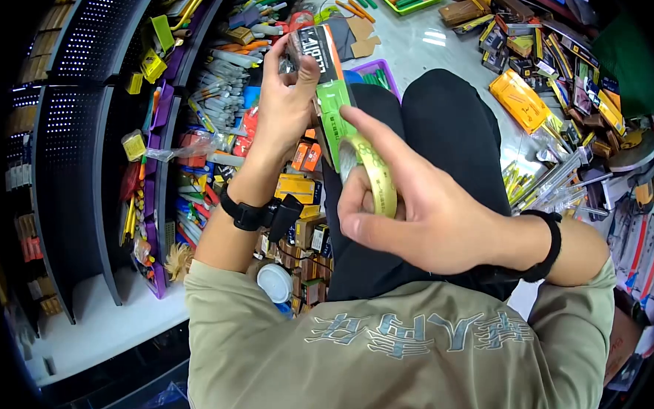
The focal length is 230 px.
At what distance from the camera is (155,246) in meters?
0.796

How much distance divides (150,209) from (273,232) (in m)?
0.852

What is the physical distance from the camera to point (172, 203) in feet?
3.457

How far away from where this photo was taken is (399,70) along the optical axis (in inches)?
30.69

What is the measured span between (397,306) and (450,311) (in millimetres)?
80

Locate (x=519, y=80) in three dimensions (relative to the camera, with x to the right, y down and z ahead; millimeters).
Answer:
(732, -486, 536)

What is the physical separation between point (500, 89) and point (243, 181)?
91.8 cm

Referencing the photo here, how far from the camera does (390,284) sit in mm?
338

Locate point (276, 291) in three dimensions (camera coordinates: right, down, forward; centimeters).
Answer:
(-22.2, 37.8, 92.7)

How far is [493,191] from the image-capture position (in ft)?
0.912

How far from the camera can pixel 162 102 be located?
623 mm

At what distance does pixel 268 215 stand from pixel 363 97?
0.225 m

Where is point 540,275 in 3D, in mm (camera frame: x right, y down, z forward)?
(212, 71, 142)

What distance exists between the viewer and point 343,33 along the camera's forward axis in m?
0.822

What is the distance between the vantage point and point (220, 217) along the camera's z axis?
27.1cm

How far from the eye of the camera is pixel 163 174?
0.741 m

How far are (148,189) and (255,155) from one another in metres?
0.832

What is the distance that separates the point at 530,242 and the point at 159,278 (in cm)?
120.7
